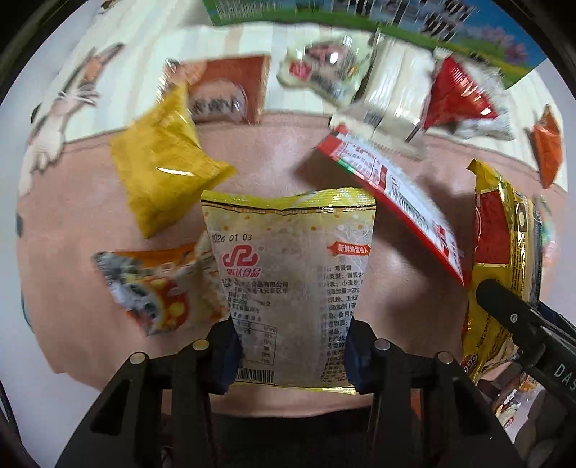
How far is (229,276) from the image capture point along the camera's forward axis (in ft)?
0.283

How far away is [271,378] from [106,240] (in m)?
0.164

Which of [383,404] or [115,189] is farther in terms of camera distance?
[115,189]

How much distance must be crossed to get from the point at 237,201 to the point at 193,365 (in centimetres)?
6.4

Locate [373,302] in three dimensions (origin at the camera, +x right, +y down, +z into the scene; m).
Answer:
(0.062, 0.043, 0.149)

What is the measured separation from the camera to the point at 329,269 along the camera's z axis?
0.084 m

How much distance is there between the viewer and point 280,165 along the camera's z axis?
0.446ft

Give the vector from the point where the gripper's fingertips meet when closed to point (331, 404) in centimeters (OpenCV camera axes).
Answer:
(3.9, 10.8, 2.6)

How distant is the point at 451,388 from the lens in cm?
4.4

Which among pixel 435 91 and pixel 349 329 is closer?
pixel 349 329

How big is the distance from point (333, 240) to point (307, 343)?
44 millimetres

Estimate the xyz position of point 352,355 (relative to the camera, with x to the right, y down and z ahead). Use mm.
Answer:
(25, 43, 75)

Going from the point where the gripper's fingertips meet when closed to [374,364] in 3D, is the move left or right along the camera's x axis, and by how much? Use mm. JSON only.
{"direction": "right", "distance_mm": 33}

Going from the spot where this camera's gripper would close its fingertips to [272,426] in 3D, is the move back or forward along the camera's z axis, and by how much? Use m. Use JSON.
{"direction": "forward", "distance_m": 0.025}

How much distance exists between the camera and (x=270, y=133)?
0.438ft

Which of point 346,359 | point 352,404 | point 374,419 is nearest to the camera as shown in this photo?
point 374,419

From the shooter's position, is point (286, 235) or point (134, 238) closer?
point (286, 235)

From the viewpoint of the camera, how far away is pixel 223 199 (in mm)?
87

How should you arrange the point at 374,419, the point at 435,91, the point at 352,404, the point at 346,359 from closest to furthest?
1. the point at 374,419
2. the point at 346,359
3. the point at 435,91
4. the point at 352,404

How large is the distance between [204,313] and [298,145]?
0.131m

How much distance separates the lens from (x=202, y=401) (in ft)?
0.158

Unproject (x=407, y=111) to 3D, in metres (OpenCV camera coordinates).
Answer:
(0.088, -0.096, 0.124)

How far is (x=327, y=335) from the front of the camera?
0.085 meters

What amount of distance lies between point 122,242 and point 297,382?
158 mm

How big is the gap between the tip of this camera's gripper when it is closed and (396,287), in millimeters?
84

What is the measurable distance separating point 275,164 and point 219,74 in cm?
8.4

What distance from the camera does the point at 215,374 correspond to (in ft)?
0.208
